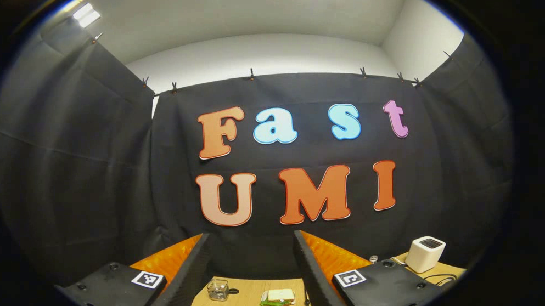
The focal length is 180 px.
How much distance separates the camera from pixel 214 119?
857mm

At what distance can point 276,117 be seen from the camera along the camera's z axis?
0.845 meters

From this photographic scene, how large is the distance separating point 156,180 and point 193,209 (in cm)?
26.0

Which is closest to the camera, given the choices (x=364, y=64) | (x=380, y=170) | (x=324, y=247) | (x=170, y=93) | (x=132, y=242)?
(x=324, y=247)

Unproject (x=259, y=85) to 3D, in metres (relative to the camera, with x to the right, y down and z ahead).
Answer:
(-0.064, -0.432, 0.909)

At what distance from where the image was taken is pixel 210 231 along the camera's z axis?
0.732 m

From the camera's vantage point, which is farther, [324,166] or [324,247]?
[324,166]

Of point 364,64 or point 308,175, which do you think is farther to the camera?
point 364,64

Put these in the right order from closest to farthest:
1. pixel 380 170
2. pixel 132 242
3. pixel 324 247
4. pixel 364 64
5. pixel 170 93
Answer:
pixel 324 247 → pixel 132 242 → pixel 380 170 → pixel 170 93 → pixel 364 64

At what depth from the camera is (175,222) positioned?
0.726 m

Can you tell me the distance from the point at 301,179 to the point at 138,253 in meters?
0.848

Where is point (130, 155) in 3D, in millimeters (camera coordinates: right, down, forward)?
(-652, 11, 612)

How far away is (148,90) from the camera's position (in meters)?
0.829

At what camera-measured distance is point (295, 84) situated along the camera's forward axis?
897 mm

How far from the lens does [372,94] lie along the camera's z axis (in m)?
0.871

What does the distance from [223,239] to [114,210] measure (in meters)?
0.527

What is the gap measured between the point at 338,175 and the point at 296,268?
0.559 meters

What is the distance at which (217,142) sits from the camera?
825mm

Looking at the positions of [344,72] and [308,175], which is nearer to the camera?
[308,175]

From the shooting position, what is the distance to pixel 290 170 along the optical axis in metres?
0.784

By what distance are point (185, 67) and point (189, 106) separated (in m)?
1.342

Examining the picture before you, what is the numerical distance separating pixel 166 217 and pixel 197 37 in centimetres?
251.8

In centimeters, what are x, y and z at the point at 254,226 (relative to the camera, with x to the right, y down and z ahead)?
(-7.2, 38.6, 73.3)
